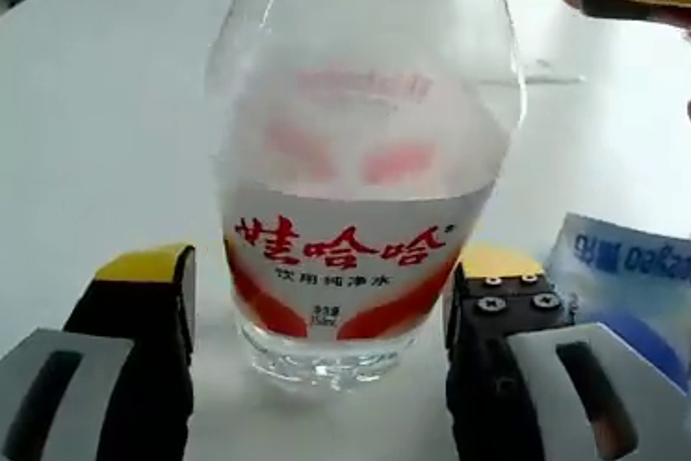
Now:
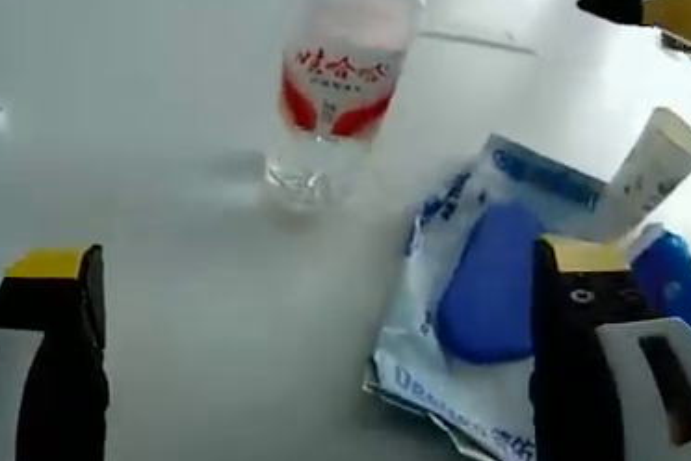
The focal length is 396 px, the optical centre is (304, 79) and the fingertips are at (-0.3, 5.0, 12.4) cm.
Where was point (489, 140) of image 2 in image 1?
[565, 223]
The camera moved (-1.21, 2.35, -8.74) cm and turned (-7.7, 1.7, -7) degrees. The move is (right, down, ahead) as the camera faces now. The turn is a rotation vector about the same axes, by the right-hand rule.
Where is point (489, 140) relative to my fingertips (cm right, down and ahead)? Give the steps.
In image 1: (565, 223)
Lens distortion: too large to triangulate
Depth by eye ≈ 26.4 cm
Right of the camera ≈ 13.5 cm
Down from the camera ≈ 4.4 cm
Offset = (right, down, depth) - fingertips = (13.5, 4.4, 26.4) - (-0.3, 5.0, 12.4) = (13.8, -0.6, 14.0) cm
Between the fingers? no
